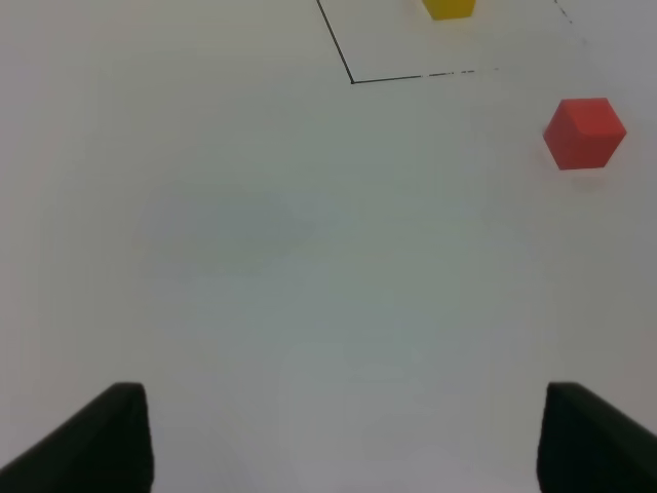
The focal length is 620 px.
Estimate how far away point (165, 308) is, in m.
0.378
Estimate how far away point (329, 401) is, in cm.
35.0
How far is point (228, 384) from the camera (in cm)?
35.1
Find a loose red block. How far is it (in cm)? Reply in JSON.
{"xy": [584, 133], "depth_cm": 45.1}
